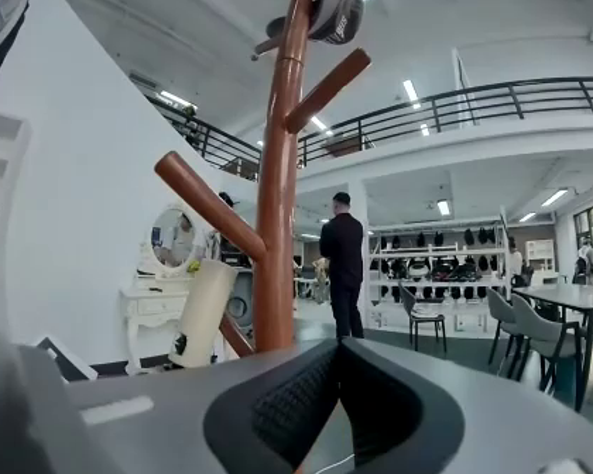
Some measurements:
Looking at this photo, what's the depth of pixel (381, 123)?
3.13 metres
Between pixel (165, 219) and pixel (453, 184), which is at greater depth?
pixel (453, 184)
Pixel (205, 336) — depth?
0.15 metres
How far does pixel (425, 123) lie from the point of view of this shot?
2.62 metres
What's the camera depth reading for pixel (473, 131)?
1.95 metres
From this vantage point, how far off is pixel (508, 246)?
1.73 metres
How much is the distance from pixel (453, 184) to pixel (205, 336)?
3.72 metres
